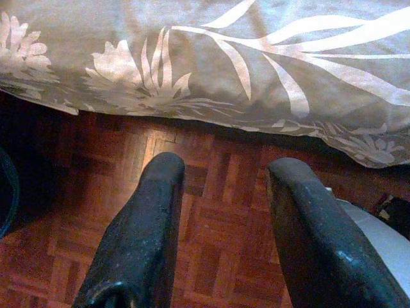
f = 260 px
Give me the range from the camera to the grey leaf-print sheet at pixel (269, 58).
[A] 41 cm [B] 109 cm [C] 25 cm [D] 67 cm
C
Okay, the point at (334, 47) versus the point at (63, 232): which one's closer to the camera?
[A] the point at (63, 232) [B] the point at (334, 47)
B
Give me the range from the camera to the parquet floor at pixel (212, 217).
[A] 210 cm [B] 99 cm [C] 68 cm [D] 144 cm
C
How far off is the point at (193, 257) from whoever took this picture?
[A] 214 cm [B] 121 cm [C] 39 cm [D] 69 cm
D
How far is the point at (28, 34) from me, looking through this camera?
[A] 16 cm [B] 5 cm [C] 9 cm [D] 27 cm
D
Work out how far the point at (156, 147) is from the camera's viewpoint.
[A] 48 cm [B] 68 cm
B
What's the as-the-crow-flies distance from the grey leaf-print sheet at pixel (269, 58) to the parquet floor at pixel (212, 217)?
[A] 35 cm [B] 50 cm
B
Quick one: depth of the point at (208, 151)?
[A] 138 cm [B] 282 cm [C] 577 cm [D] 67 cm
D
